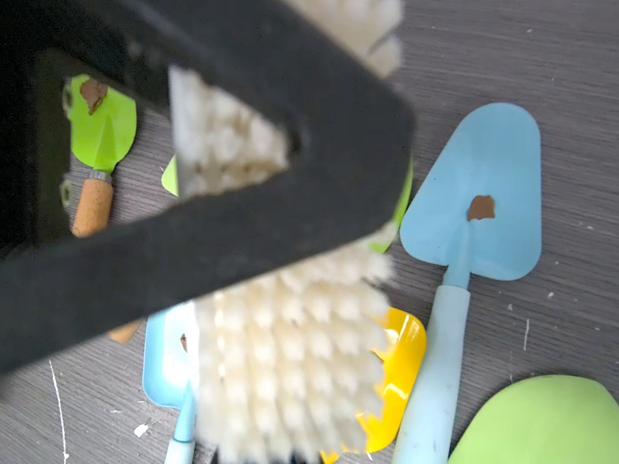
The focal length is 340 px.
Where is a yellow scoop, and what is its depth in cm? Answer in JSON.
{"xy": [404, 354], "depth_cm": 18.5}
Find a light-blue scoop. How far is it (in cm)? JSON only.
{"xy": [487, 163], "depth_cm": 19.0}
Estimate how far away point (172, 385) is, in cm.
23.8
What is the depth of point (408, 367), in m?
0.183
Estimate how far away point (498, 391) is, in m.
0.185
